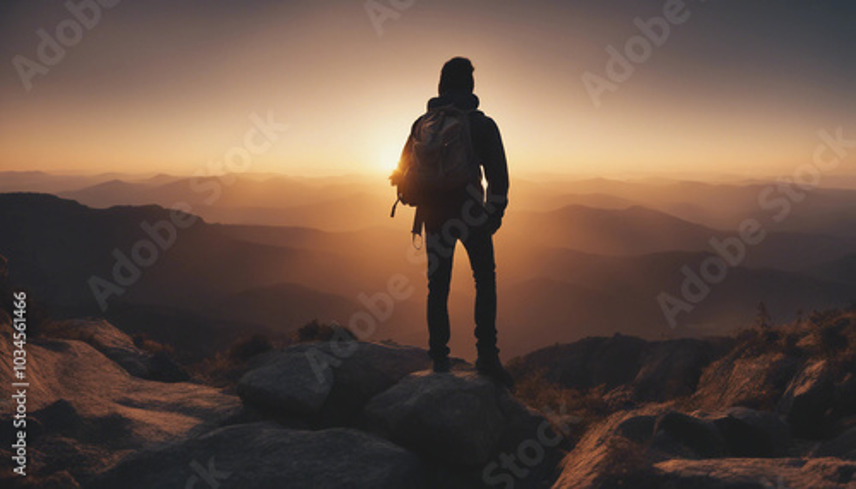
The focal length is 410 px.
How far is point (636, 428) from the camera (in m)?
3.376
